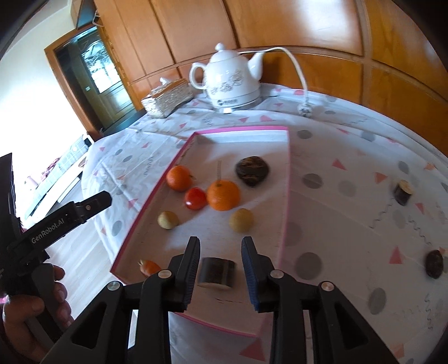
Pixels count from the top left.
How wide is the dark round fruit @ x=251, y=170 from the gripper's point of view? About 41 millimetres.
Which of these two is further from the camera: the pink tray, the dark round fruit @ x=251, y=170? Probably the dark round fruit.
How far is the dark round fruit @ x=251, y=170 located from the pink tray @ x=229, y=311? Just about 173 millimetres.
